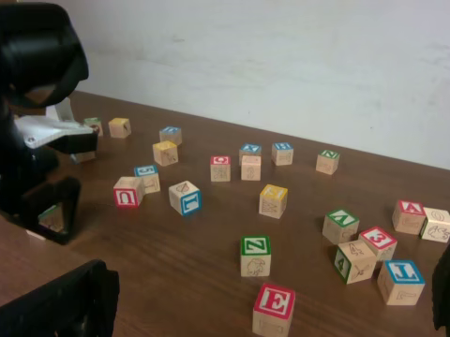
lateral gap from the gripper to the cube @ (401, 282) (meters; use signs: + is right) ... 0.131
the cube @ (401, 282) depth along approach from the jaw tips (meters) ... 0.142
